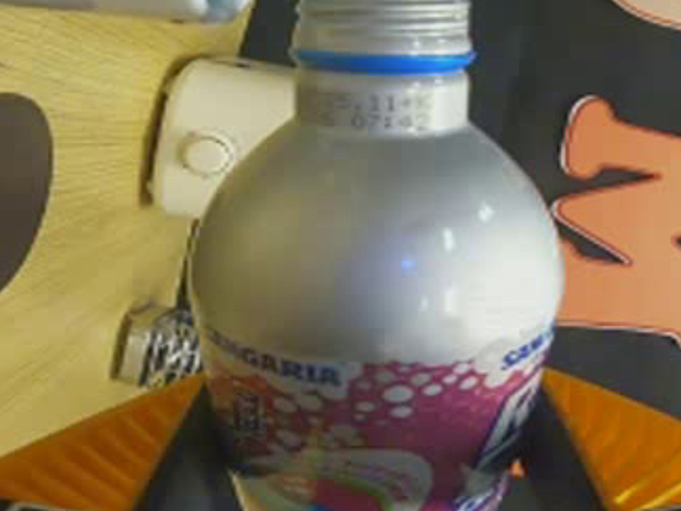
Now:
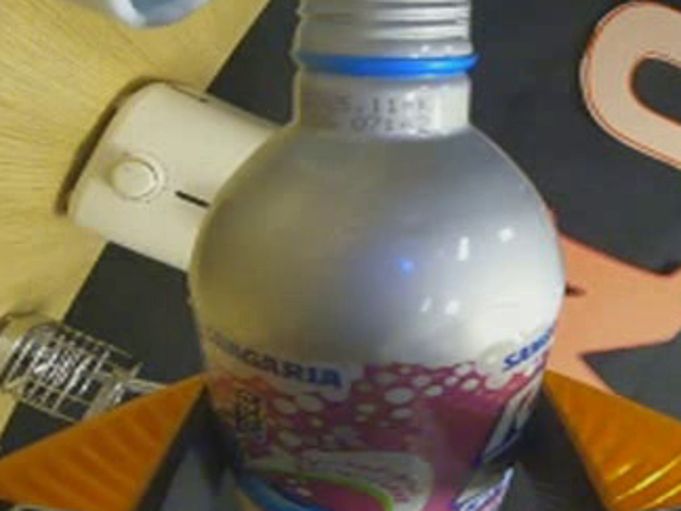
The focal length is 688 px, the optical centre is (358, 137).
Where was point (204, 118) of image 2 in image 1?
[249, 83]
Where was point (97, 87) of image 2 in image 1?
[144, 78]
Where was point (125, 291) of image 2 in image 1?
hidden
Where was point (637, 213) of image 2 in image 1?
out of view
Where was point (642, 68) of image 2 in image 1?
out of view
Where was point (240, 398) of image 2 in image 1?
on the gripper
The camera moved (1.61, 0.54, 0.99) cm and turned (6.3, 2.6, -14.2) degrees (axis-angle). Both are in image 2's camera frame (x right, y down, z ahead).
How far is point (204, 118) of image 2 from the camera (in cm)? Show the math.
In image 1: (249, 83)
Lens distortion: too large to triangulate
Depth ~ 41.1 cm
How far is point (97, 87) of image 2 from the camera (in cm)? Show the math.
In image 1: (144, 78)
Lens distortion: too large to triangulate
Depth ~ 36.9 cm
